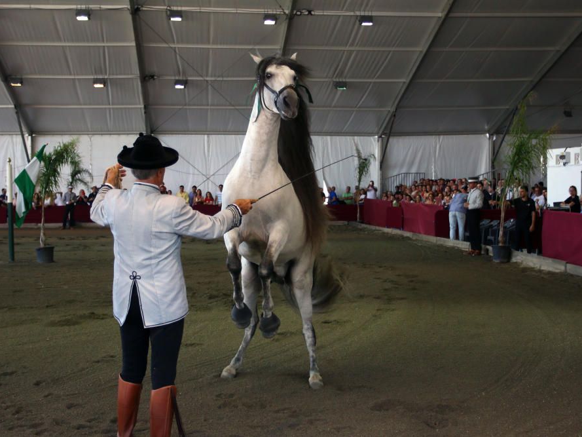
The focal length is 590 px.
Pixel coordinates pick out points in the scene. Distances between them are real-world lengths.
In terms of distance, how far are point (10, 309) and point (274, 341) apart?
3.53 meters

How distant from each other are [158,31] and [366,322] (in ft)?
48.5

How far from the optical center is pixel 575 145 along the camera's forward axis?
2552 centimetres

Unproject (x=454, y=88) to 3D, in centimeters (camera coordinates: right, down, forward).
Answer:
(607, -483, 2200)

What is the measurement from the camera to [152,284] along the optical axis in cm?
296

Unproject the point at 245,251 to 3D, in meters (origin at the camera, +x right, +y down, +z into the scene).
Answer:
(-0.32, 0.23, 4.07)

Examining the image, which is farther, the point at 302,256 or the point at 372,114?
the point at 372,114

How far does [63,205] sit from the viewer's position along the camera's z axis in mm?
22407

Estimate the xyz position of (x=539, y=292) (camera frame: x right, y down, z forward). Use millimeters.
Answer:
(3392, 1012, 8130)

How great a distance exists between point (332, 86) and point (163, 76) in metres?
6.04

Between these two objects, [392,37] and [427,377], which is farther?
[392,37]

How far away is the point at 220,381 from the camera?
170 inches

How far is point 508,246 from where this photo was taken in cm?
1145

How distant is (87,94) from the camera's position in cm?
2130

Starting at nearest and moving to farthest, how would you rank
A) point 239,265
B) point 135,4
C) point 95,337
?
point 239,265 < point 95,337 < point 135,4

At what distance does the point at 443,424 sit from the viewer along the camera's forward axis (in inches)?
136

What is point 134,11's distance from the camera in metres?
17.2

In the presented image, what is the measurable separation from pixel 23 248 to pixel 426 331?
11303 mm

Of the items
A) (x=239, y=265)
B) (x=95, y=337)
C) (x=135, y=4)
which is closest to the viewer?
(x=239, y=265)

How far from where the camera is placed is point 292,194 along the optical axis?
412cm

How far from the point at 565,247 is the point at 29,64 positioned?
1726 cm

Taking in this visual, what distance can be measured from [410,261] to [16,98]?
16.5 metres

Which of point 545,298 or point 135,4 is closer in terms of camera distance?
point 545,298
